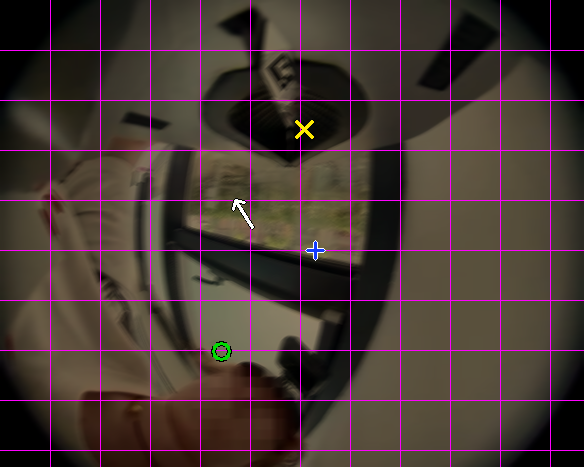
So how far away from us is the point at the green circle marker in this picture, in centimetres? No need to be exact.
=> 57 centimeters
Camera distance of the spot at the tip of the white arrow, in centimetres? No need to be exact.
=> 51 centimeters
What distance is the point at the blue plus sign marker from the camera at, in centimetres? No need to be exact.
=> 35 centimeters
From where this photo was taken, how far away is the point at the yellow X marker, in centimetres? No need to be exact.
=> 8 centimeters
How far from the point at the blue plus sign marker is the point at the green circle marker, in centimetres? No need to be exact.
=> 78 centimeters
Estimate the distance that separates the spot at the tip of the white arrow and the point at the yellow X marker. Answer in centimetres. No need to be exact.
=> 48 centimeters
